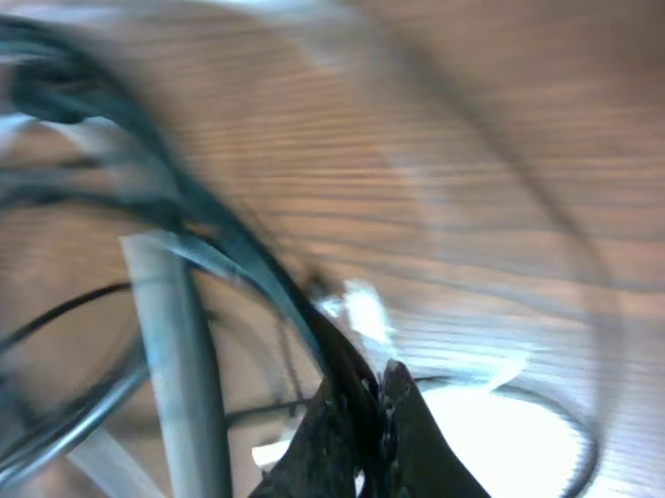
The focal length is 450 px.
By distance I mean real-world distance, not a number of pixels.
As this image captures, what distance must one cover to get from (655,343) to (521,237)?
8.3 centimetres

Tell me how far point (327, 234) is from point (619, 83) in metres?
0.185

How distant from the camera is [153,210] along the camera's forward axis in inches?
14.27

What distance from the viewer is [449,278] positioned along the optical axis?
262 mm

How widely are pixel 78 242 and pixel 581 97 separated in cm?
40.5

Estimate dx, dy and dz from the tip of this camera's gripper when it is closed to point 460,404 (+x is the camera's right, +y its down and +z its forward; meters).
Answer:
(0.071, 0.058, 0.167)

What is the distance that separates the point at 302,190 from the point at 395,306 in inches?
3.98

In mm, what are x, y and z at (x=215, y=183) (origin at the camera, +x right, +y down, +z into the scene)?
(-89, -50, 348)

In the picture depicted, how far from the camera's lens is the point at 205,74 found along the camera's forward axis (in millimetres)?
348

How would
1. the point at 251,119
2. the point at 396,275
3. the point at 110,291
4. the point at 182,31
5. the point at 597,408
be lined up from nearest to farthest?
the point at 597,408 → the point at 396,275 → the point at 251,119 → the point at 182,31 → the point at 110,291

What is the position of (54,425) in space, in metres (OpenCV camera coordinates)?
(-0.260, 0.166, 0.434)

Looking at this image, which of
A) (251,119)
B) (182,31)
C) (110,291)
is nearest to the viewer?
(251,119)

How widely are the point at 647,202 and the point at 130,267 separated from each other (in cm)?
36.1

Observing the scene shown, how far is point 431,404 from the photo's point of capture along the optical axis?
0.271 meters

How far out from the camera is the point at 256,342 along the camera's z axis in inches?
12.45

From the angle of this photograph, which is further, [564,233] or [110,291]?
[110,291]

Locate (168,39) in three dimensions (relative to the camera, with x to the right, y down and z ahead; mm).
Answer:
(-131, -169, 366)

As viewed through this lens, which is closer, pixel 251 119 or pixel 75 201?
pixel 251 119

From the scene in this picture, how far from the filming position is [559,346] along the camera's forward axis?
0.234 meters

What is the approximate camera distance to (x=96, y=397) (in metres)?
0.404

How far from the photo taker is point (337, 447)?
0.067 m

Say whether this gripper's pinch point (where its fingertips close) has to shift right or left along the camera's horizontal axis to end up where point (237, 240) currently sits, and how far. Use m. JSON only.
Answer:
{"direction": "left", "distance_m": 0.073}

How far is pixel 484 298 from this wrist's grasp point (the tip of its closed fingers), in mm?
178

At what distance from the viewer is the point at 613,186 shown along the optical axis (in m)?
0.218

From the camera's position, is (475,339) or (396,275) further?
(396,275)

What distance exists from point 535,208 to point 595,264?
0.042 meters

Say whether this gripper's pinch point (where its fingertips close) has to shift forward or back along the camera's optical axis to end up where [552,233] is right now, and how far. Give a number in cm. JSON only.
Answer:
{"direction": "forward", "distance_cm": 13.8}
